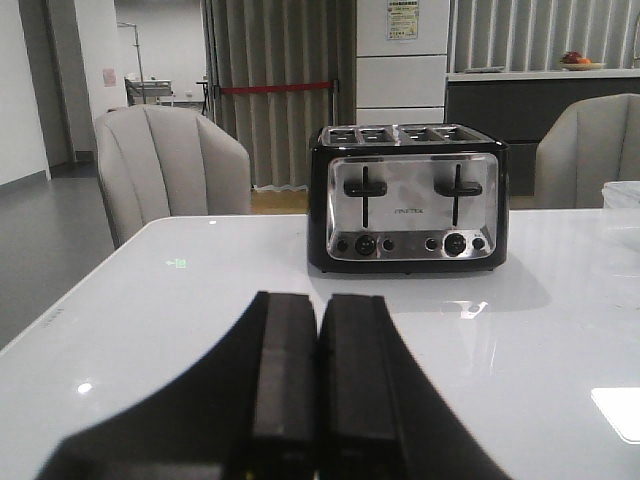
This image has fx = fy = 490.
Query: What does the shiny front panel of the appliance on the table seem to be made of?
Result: Polished metal
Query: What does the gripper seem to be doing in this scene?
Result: It seems to be facing or approaching a toaster on a white table.
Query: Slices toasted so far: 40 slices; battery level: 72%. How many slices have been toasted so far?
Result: 40 slices
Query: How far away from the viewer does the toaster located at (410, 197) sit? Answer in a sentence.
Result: The image puts the toaster located at (410, 197) at a depth of 24.5 inches.
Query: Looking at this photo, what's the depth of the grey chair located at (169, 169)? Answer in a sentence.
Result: From the lens, the grey chair located at (169, 169) is about 63.8 inches away.
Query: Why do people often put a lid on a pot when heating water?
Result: A lid keeps the heat in, so the water boils faster.
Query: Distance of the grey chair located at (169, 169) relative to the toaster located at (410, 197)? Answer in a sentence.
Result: Measured in 3D, the distance from the toaster located at (410, 197) to the grey chair located at (169, 169) is 46.4 inches.
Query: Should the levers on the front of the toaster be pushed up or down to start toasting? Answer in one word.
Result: Down
